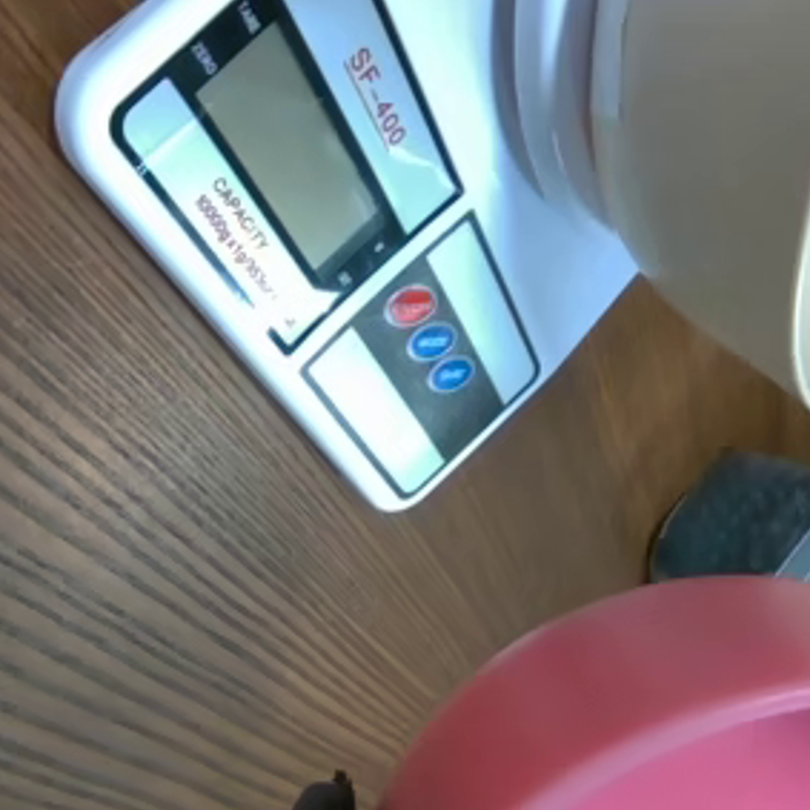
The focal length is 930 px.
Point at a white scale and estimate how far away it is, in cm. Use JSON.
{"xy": [284, 135], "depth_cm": 17.7}
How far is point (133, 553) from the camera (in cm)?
23.1
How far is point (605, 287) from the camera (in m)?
0.270
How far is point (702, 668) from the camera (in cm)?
6.9
